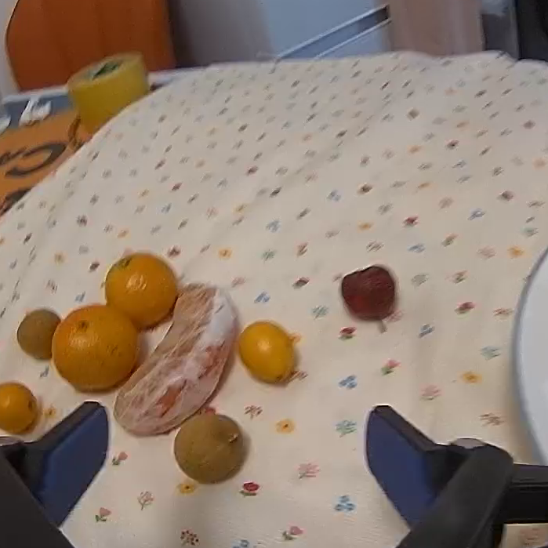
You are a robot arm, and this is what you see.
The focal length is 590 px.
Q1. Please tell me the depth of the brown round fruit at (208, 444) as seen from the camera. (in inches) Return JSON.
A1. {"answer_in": 8.6}

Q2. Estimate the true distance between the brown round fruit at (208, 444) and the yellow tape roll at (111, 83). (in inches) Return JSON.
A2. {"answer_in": 16.5}

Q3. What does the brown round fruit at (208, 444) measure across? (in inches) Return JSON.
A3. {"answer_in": 1.1}

